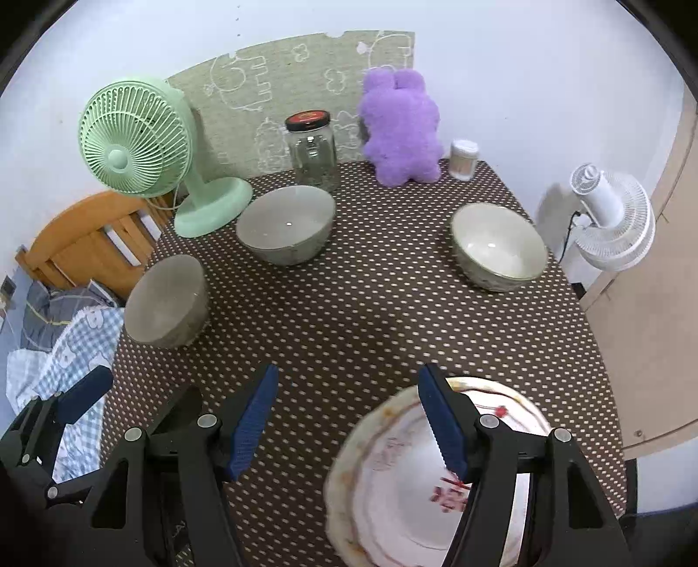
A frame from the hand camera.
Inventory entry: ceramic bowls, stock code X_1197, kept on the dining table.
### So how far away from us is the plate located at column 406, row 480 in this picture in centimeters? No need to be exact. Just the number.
18

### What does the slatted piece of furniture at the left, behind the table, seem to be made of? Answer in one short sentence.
It seems to be made of wood.

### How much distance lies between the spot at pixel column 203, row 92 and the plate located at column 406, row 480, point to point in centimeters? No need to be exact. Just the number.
64

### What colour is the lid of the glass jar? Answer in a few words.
Red and black

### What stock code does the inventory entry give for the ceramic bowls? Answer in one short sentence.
The stock code for the ceramic bowls is X_1197.

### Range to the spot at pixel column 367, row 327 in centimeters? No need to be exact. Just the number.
29

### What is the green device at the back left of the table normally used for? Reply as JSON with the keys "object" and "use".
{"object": "electric fan", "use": "blowing air to cool people or a room"}

